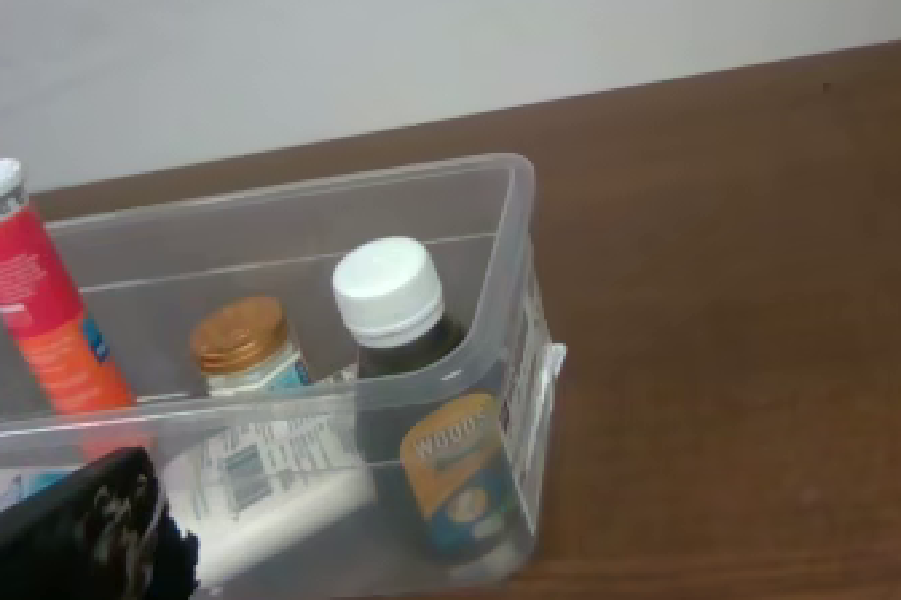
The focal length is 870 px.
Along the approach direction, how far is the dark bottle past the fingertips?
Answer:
That'd be 5.2 inches.
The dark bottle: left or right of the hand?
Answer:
left
